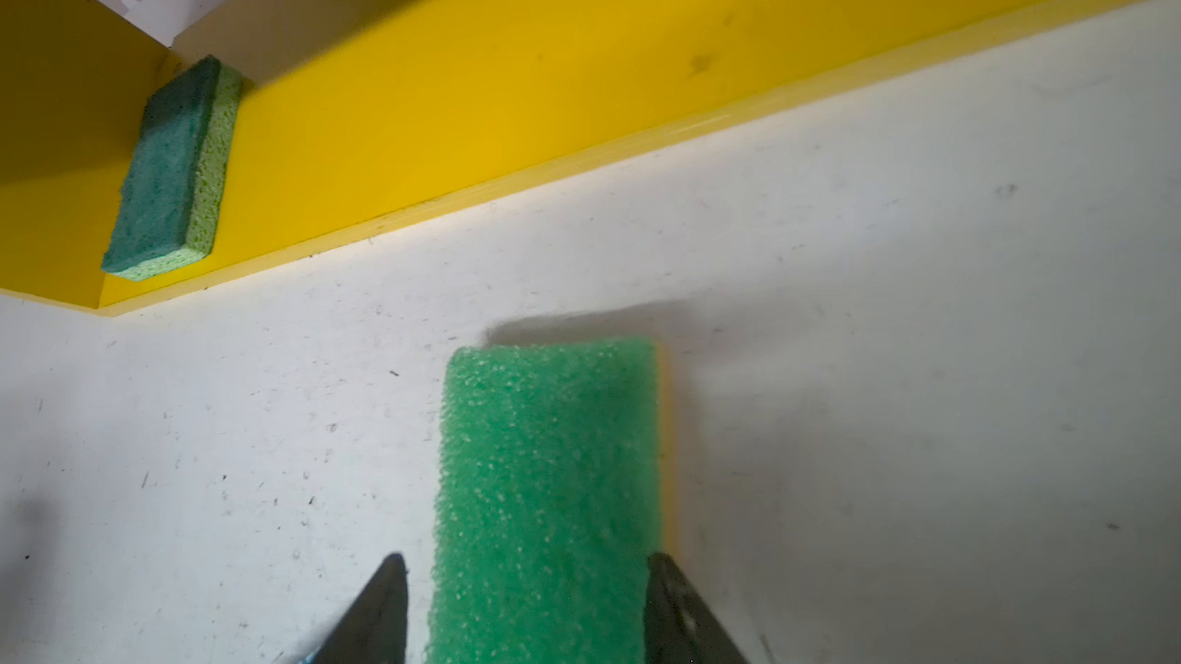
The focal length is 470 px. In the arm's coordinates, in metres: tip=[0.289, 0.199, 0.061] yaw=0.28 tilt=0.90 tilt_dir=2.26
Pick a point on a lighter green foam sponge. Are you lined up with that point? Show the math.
Lighter green foam sponge: at (551, 414)
Spot straight below the gripper: (582, 559)
Error right in the image ~ -0.008 m
Error up in the image ~ 0.034 m
Image right, in the arm's axes = (cos(yaw), sin(yaw)) = (cos(0.28), sin(0.28)) = (0.961, 0.276)
Image up, in the arm's axes = (-sin(yaw), cos(yaw)) = (-0.276, 0.961)
Move = error right * image right + error up * image up = -0.008 * (0.961, 0.276) + 0.034 * (-0.276, 0.961) = (-0.017, 0.030) m
New position = tip + move = (0.289, 0.199) + (-0.017, 0.030) = (0.272, 0.229) m
Distance to move = sqrt((-0.017)**2 + 0.030**2) = 0.034 m
Lined up (within 0.02 m)? 0.034 >= 0.02, so no
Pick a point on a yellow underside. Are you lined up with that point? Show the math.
Yellow underside: at (663, 19)
Spot straight below the gripper: (582, 559)
Error right in the image ~ 0.034 m
Error up in the image ~ 0.158 m
Image right, in the arm's axes = (cos(yaw), sin(yaw)) = (cos(0.28), sin(0.28)) = (0.961, 0.276)
Image up, in the arm's axes = (-sin(yaw), cos(yaw)) = (-0.276, 0.961)
Move = error right * image right + error up * image up = 0.034 * (0.961, 0.276) + 0.158 * (-0.276, 0.961) = (-0.011, 0.161) m
New position = tip + move = (0.289, 0.199) + (-0.011, 0.161) = (0.278, 0.360) m
Distance to move = sqrt((-0.011)**2 + 0.161**2) = 0.161 m
Lined up (within 0.02 m)? 0.161 >= 0.02, so no
